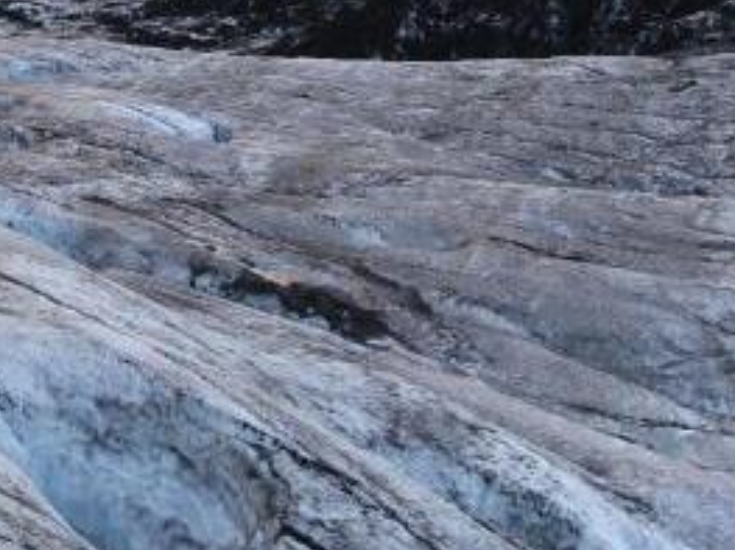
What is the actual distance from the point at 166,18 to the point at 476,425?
2731 centimetres

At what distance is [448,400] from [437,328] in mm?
3557

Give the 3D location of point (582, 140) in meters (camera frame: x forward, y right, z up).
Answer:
(31.52, 3.79, 2.42)

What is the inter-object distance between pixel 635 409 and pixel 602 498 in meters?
3.48

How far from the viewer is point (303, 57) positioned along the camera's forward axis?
38751mm

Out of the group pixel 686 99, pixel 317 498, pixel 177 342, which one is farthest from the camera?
pixel 686 99

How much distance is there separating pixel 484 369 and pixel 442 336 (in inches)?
34.1

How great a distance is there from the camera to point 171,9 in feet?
148

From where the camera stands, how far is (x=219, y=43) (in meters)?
42.1

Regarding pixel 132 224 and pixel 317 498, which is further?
pixel 132 224

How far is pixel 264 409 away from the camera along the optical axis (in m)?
16.9

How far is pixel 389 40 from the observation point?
131ft

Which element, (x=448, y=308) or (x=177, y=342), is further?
(x=448, y=308)

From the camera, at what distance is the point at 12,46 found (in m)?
35.2

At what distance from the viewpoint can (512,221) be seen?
2676cm

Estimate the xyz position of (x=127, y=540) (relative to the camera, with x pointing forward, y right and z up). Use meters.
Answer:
(15.05, -2.12, -2.36)

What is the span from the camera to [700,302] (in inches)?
976

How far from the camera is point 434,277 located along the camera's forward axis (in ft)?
81.8

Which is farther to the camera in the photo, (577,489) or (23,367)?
(577,489)

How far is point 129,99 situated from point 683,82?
418 inches

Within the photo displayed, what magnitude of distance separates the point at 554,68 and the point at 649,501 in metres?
16.0

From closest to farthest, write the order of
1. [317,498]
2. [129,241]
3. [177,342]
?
[317,498] < [177,342] < [129,241]

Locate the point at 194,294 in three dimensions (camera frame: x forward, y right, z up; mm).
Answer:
(22123, -2245, -259)
